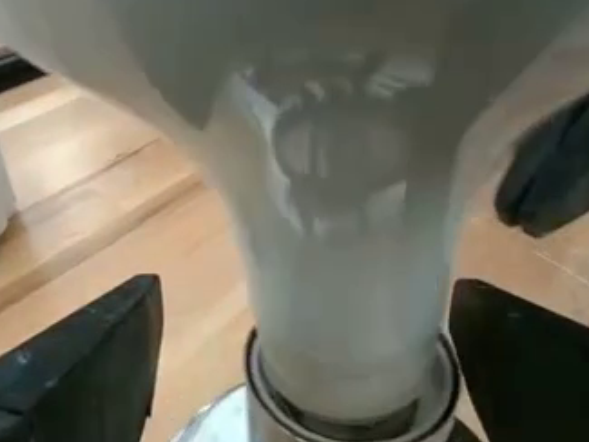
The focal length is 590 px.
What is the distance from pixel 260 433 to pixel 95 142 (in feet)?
0.882

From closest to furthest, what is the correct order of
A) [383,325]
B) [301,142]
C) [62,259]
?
1. [301,142]
2. [383,325]
3. [62,259]

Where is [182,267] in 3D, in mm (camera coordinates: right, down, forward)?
(-49, 20, 249)

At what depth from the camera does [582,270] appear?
0.253 m

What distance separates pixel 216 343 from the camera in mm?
216

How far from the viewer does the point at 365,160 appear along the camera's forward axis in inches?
2.59

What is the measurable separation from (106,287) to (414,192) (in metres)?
0.194

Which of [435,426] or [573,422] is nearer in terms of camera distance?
[573,422]

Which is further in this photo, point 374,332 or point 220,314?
point 220,314

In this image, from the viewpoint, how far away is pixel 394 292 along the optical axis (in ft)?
0.270

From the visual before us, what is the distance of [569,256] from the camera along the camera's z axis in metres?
0.260

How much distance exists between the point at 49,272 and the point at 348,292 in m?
0.199

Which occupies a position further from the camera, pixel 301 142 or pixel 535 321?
pixel 535 321

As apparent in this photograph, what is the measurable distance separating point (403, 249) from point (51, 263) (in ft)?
0.690

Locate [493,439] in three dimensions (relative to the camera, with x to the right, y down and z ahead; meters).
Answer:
(0.030, 0.033, 0.092)

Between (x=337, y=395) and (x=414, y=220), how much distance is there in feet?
0.116

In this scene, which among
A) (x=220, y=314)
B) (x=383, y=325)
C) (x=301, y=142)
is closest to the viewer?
(x=301, y=142)

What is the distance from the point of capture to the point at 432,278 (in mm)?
84

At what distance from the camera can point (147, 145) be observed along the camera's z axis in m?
0.333

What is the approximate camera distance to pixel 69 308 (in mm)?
227

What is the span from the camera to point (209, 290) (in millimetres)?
238

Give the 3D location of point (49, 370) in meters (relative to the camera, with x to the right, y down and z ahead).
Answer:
(-0.028, 0.017, 0.066)

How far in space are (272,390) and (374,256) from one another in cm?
3.7
